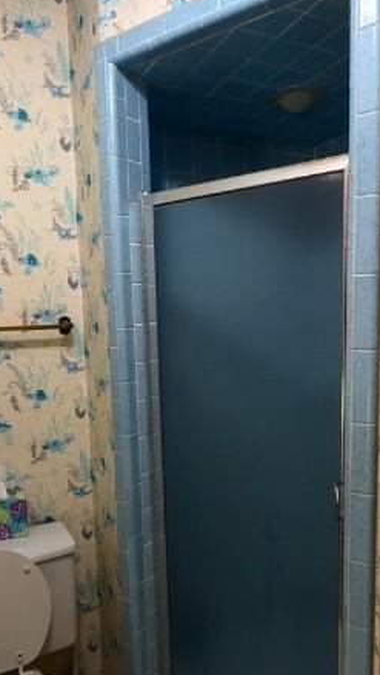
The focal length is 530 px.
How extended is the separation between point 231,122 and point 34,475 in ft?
4.95

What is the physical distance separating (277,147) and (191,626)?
198 cm

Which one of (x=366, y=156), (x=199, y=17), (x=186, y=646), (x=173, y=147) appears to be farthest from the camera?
(x=173, y=147)

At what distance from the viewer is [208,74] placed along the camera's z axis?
5.36 feet

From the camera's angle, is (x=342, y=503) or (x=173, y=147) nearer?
(x=342, y=503)

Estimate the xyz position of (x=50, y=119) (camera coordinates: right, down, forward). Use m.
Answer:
(-0.46, -0.71, 1.81)

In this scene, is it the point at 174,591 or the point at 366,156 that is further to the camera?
the point at 174,591

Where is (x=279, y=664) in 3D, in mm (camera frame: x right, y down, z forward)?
(257, 944, 1461)

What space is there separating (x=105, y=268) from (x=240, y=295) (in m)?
0.42

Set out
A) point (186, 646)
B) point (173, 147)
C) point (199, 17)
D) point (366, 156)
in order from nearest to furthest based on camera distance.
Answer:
point (366, 156) → point (199, 17) → point (186, 646) → point (173, 147)

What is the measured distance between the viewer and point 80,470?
74.1 inches

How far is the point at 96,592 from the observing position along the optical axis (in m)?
1.92

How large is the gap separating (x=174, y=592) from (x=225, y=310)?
3.06ft

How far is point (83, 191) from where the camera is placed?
179 cm

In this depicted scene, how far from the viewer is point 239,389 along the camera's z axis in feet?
4.90

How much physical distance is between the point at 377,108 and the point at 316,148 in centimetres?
152

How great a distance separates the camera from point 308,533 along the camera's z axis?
137 cm

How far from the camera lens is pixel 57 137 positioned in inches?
71.9

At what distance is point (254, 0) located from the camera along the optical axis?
1.23m

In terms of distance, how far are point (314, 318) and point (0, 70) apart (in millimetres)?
1259

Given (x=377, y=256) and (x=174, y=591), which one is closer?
(x=377, y=256)

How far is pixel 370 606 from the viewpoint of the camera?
114 centimetres

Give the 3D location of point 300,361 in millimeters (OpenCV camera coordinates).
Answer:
(280, 65, 1355)
